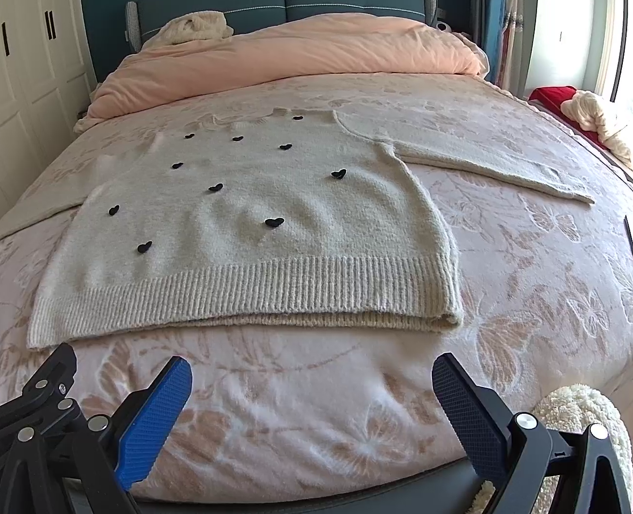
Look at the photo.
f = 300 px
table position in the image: not visible
